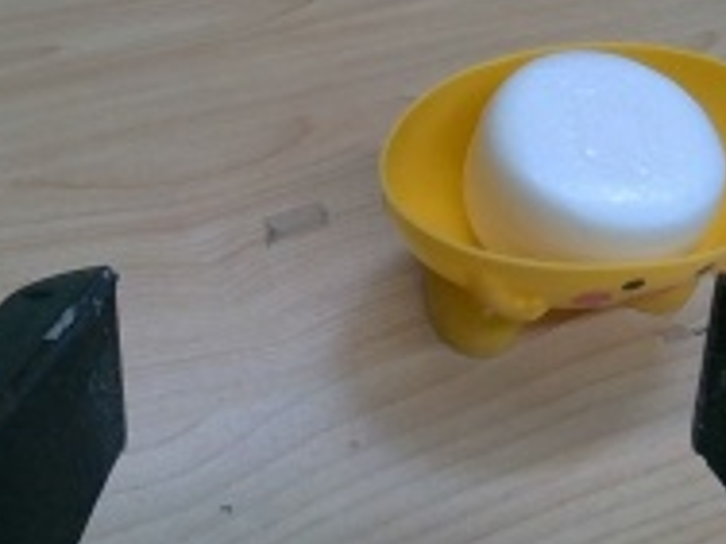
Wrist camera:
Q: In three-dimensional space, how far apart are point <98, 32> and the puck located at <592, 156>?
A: 186 mm.
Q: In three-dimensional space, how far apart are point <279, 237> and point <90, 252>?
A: 57 mm.
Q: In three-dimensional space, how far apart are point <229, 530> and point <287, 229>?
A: 96 mm.
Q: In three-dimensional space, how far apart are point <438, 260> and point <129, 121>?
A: 128 mm.
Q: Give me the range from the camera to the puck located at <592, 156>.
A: 210 mm.
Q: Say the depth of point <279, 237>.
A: 261 mm.
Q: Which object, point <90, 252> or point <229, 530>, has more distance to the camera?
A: Point <90, 252>.
